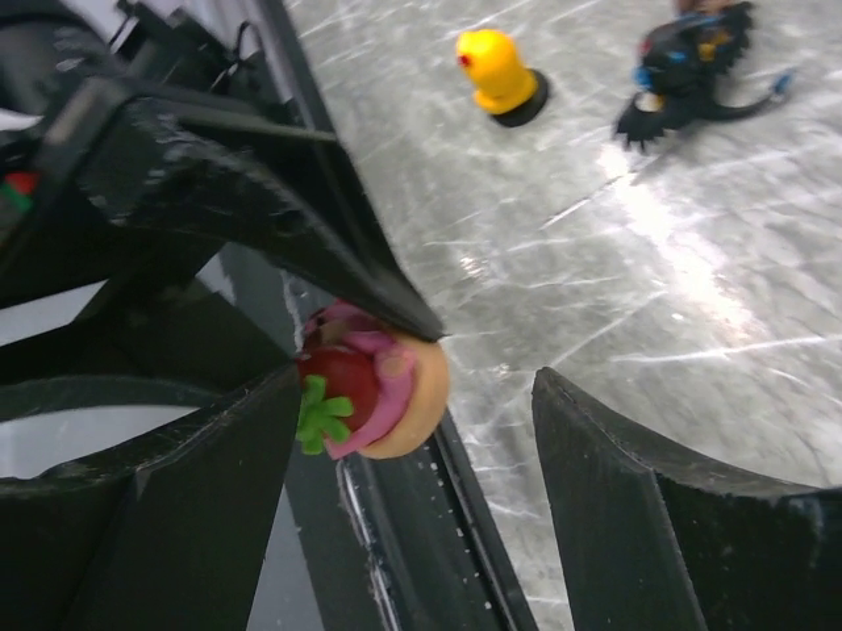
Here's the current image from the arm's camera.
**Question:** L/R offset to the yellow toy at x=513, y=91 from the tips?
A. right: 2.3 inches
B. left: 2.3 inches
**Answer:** A

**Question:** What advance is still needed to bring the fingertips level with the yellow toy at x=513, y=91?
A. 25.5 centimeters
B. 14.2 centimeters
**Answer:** A

